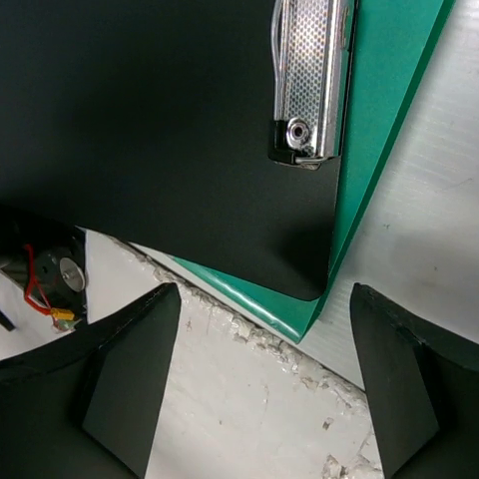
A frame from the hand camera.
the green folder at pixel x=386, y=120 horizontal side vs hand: right
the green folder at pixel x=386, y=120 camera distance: 0.141 metres
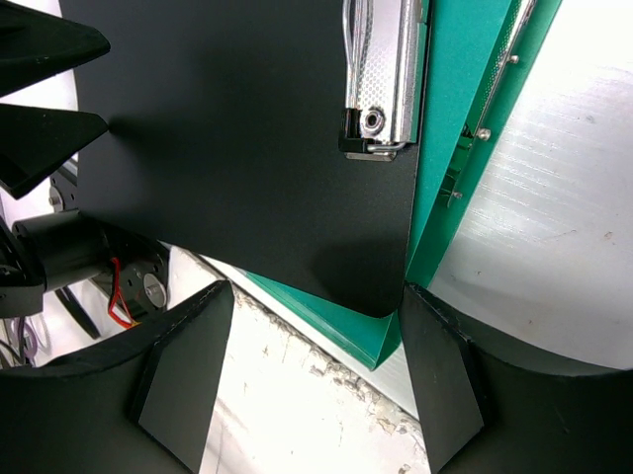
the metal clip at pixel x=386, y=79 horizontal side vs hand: right
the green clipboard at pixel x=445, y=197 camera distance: 0.147 metres
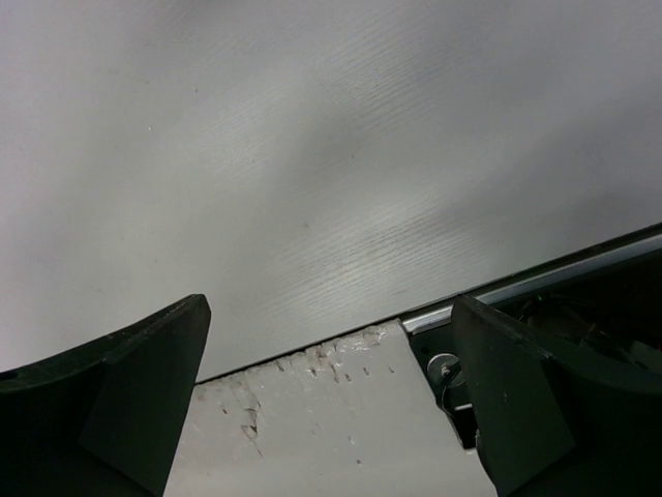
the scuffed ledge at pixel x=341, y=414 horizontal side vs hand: right
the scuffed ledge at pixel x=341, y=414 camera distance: 0.355 metres
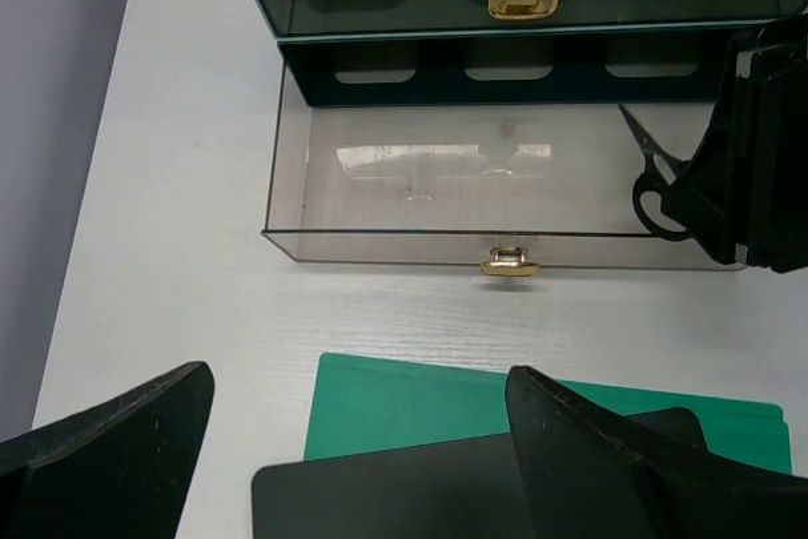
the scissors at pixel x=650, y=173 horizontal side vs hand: right
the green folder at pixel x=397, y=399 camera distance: 0.375 metres
